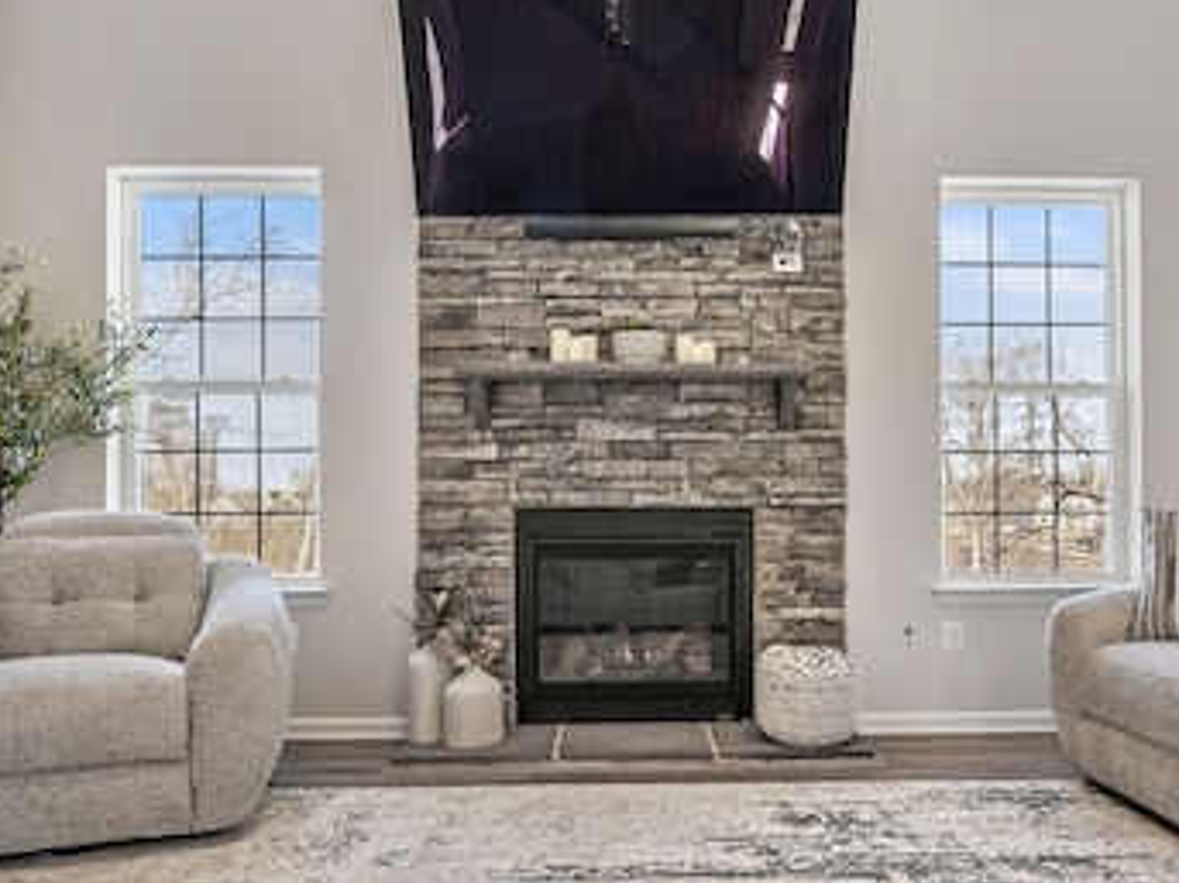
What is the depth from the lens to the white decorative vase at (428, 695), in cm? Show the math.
Opposite edges: (426, 643), (425, 746)
True size across the view ≈ 40.0 cm
Size in the image = √((426 − 425)² + (746 − 643)²) = 103 px
Focal length ≈ 1050 px
Depth = focal length × true size / size in the image = 1050 × 40.0 / 103 = 407.8 cm
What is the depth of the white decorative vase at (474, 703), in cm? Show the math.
Opposite edges: (473, 666), (473, 750)
True size across the view ≈ 31.8 cm
Size in the image = 750 − 666 = 84 px
Depth = focal length × true size / size in the image = 1050 × 31.8 / 84 = 397.5 cm
